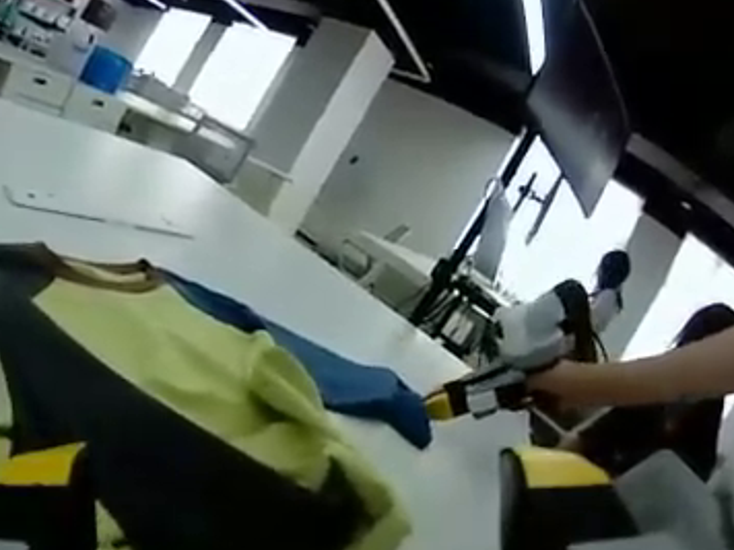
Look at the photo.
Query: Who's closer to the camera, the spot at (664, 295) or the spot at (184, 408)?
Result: spot at (184, 408)
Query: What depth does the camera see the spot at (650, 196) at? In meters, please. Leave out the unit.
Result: 4.40
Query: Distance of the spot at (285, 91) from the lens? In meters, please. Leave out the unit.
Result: 4.65
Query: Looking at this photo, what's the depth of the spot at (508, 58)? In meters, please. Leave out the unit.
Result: 3.86
